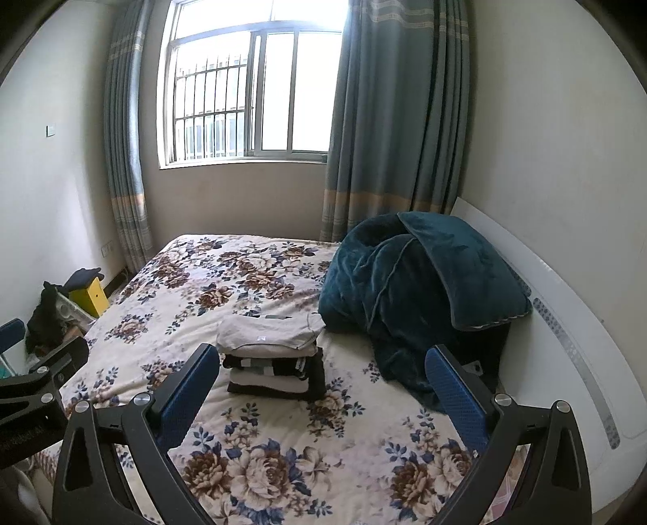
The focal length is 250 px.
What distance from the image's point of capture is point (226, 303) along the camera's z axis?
3.527 feet

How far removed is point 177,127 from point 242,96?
2.160 ft

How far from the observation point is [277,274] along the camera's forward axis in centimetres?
128.3

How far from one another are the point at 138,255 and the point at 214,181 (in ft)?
3.276

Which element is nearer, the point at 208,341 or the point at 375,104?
the point at 208,341

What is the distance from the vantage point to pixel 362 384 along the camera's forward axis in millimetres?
784

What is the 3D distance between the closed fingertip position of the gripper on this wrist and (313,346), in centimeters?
59.7

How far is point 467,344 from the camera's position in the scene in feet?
2.607

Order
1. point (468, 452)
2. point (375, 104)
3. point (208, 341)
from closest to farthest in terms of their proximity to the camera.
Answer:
point (468, 452) → point (208, 341) → point (375, 104)

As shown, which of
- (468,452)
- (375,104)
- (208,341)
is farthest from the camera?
(375,104)

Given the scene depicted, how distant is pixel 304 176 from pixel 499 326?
1.512 m

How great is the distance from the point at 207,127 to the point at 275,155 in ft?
2.269

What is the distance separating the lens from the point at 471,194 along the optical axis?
1.303 m

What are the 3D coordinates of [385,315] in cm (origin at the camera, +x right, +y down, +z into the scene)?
(23.4, 15.6, 86.9)

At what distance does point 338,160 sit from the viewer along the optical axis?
1.452 m

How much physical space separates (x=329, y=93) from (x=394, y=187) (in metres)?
0.824

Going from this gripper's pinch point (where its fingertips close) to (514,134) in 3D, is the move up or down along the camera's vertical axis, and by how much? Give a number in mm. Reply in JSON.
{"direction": "up", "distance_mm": 726}

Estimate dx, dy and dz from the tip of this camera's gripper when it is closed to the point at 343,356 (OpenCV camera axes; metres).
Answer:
(0.083, 0.280, 0.759)

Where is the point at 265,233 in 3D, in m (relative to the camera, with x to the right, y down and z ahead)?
(-0.436, -0.306, 1.928)

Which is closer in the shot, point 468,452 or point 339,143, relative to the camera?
point 468,452

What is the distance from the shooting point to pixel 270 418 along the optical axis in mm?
652

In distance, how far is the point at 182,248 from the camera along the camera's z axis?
4.897 ft

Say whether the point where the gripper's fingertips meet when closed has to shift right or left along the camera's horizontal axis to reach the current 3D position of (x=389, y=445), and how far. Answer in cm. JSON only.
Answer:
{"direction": "right", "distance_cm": 20.6}

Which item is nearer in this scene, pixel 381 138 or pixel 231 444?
pixel 231 444

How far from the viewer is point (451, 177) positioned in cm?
144.0

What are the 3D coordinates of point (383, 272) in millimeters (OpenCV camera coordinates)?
(246, 4, 963)

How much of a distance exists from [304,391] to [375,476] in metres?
0.350
